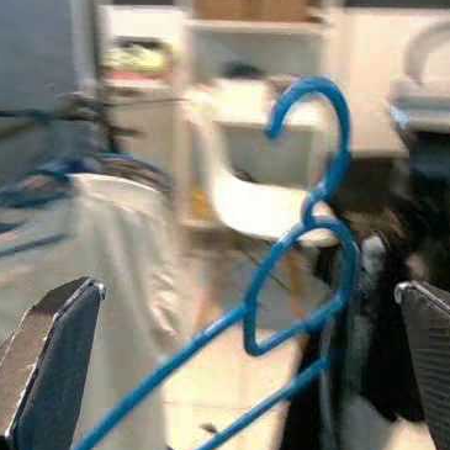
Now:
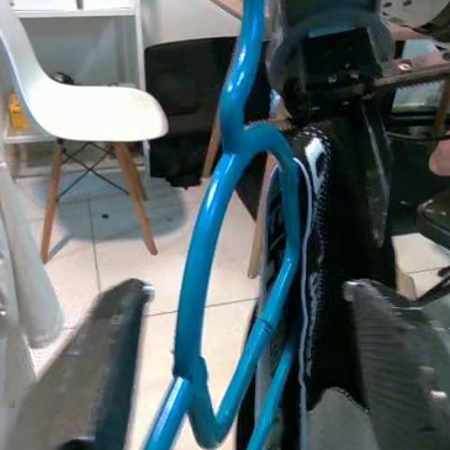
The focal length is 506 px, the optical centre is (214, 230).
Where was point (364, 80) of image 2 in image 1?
moved
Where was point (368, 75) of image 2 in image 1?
moved
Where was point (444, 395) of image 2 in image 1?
on the gripper
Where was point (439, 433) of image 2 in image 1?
on the gripper
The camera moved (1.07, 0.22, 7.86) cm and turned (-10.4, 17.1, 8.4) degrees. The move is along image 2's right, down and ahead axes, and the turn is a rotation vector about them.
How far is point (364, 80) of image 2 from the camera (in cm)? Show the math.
In image 1: it moved, so can't triangulate
Depth: about 23.4 cm
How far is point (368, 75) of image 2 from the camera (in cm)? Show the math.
In image 1: it moved, so can't triangulate
Depth: about 23.4 cm
